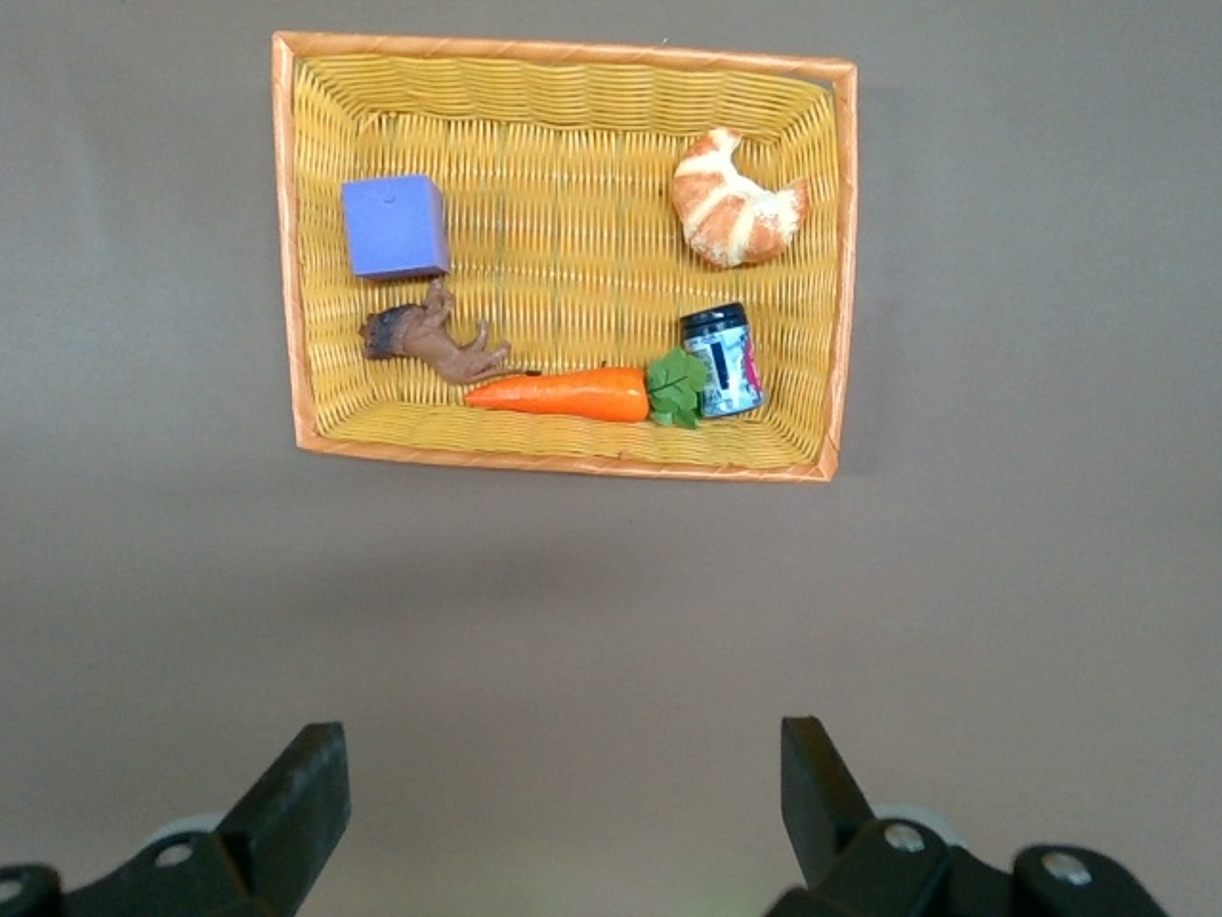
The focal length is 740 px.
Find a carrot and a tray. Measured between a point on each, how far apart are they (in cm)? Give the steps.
Carrot: at (608, 392), depth ≈ 55.5 cm
Tray: at (548, 144), depth ≈ 55.8 cm
Gap across the image ≈ 19.4 cm
Depth gap = 55.8 − 55.5 = 0.3 cm
Distance = √(gap across the image² + depth gap²) = √(19.4² + 0.3²) = 19.4 cm
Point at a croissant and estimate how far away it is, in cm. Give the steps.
Pixel: (736, 220)
Edge pixels: (678, 167), (790, 241)
Span in pixels = √((790 − 678)² + (241 − 167)²) = 134 px
True span ≈ 9.5 cm
Distance from the camera = focal length × true span / span in pixels = 740 × 9.5 / 134 = 52.5 cm
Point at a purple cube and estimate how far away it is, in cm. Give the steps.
Pixel: (392, 214)
Edge pixels: (389, 178), (402, 275)
Span in pixels = √((402 − 389)² + (275 − 178)²) = 98 px
True span ≈ 6.6 cm
Distance from the camera = focal length × true span / span in pixels = 740 × 6.6 / 98 = 49.8 cm
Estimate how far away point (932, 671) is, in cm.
61.9
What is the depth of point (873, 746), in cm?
63.0
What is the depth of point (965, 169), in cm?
55.6
